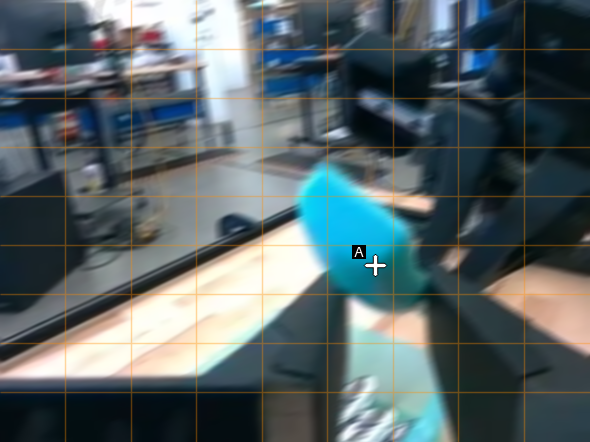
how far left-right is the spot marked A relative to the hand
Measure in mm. 4 left
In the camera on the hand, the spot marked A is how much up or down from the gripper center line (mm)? 16 up
